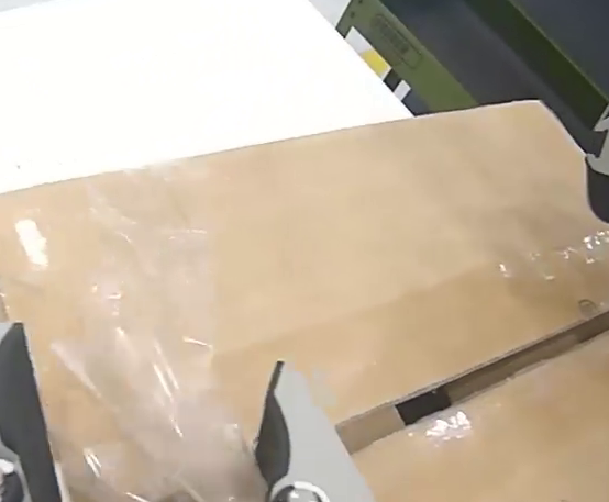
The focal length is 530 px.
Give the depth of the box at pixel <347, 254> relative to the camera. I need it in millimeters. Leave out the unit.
220
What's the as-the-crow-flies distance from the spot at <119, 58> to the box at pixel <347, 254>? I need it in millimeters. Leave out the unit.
355
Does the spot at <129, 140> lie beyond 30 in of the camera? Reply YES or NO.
NO
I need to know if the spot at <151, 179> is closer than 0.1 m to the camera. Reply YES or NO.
NO
